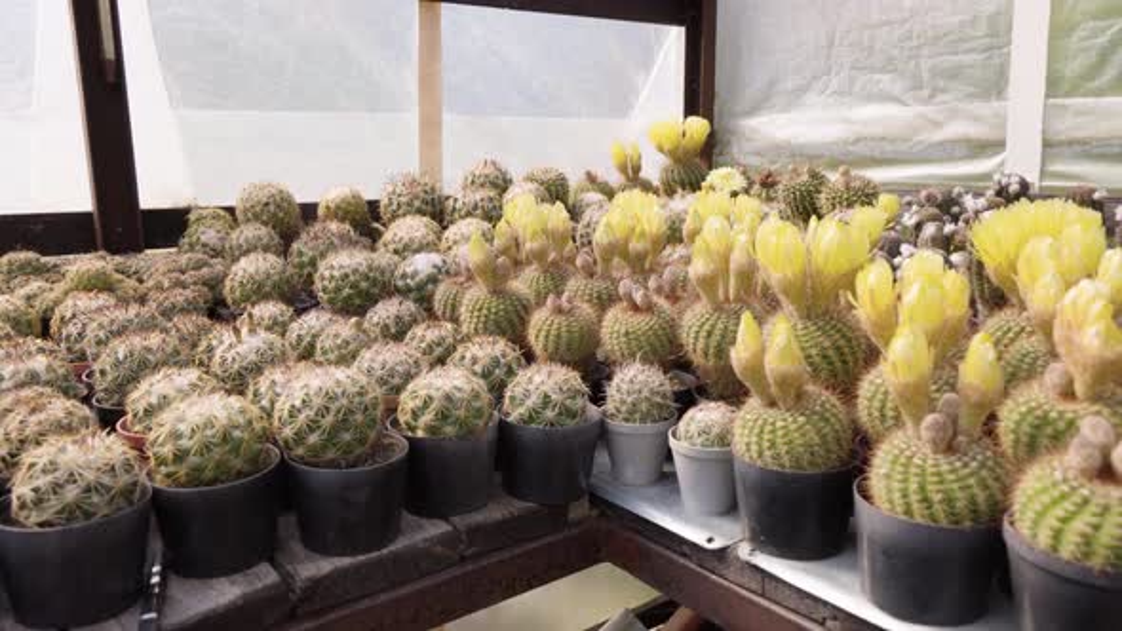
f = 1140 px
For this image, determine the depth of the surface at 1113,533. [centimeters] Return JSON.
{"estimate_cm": 58.2}

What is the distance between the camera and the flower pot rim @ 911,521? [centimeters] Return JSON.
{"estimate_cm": 66.1}

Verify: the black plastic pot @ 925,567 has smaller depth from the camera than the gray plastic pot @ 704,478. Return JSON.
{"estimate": true}

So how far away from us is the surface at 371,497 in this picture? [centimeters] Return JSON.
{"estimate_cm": 77.1}

